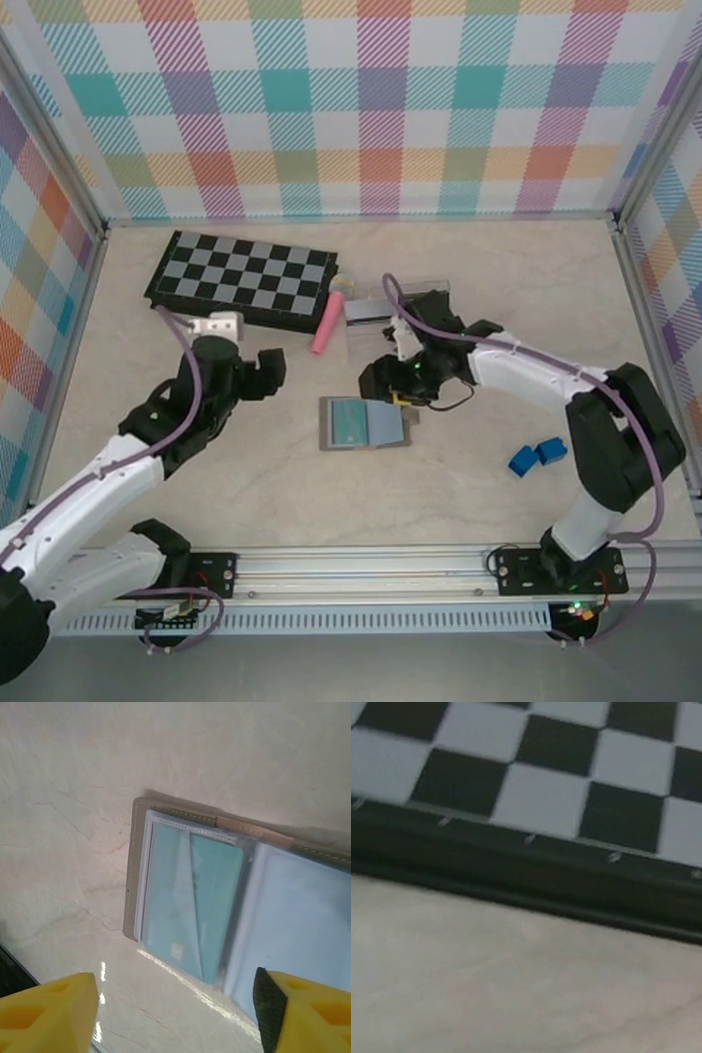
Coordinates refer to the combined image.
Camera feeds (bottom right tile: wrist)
Prompt: What distance is the spot at pixel (x=432, y=764) from the camera at? Measure in m.
Response: 0.324 meters

Prompt: what depth is the spot at pixel (x=445, y=838) at
Measure in m.
Response: 0.297 meters

Prompt: What depth would a depth sensor at the camera report for the spot at pixel (x=696, y=988)? Measure in m.
Response: 0.296 meters

Prompt: Estimate the distance that separates the spot at pixel (x=696, y=988) and the spot at pixel (x=629, y=985). Measure in m.
Response: 0.033 meters

Prompt: How far is the spot at pixel (x=380, y=977) from me, looking through this camera? Measure in m.
Response: 0.298 meters

